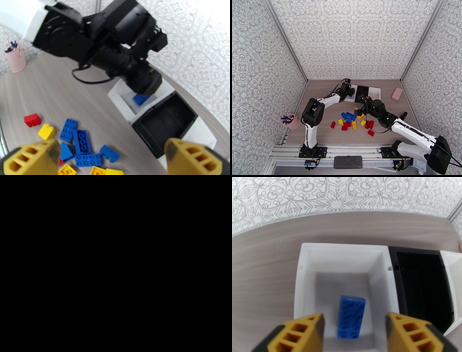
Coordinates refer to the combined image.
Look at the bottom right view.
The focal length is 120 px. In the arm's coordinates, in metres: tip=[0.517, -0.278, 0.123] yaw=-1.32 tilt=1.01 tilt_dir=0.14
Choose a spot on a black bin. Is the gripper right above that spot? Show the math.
Black bin: pixel (421, 286)
Going straight down, the gripper lands at: (346, 320)
Error right in the picture ≈ 0.166 m
Error up in the picture ≈ 0.059 m
Picture right, in the arm's axes = (cos(yaw), sin(yaw)) = (cos(-1.32), sin(-1.32)) = (0.248, -0.969)
Picture up, in the arm's axes = (-sin(yaw), cos(yaw)) = (0.969, 0.248)
Move = error right × picture right + error up × picture up = 0.166 × (0.248, -0.969) + 0.059 × (0.969, 0.248) = (0.098, -0.146) m
Target = tip + move = (0.517, -0.278) + (0.098, -0.146) = (0.615, -0.424) m
Length of the move = √(0.098² + (-0.146)²) = 0.176 m
Lined up (within 0.02 m)? 0.176 ≥ 0.02, so no
